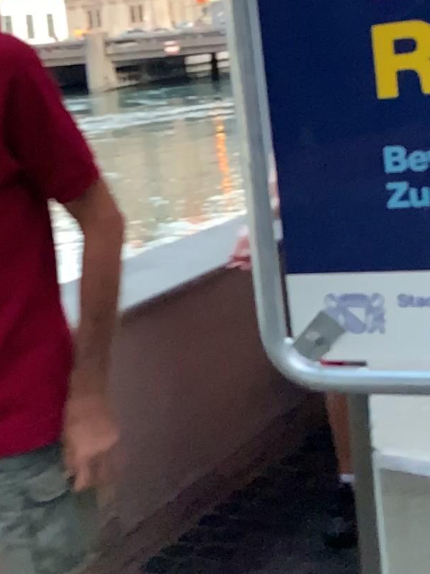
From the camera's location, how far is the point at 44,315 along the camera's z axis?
1719mm

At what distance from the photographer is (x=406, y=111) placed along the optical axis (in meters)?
1.06

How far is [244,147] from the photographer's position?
3.69 ft

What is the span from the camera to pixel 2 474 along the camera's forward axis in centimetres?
176

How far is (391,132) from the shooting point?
1075mm

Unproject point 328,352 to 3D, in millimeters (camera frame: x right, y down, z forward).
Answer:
(114, 65, 1140)

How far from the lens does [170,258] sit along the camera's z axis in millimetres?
3523

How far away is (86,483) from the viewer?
1.79 metres

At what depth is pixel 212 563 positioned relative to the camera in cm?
308

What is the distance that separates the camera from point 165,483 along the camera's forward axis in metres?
3.24

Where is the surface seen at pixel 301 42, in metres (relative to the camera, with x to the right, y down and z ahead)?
(0.09, -0.24, 1.09)
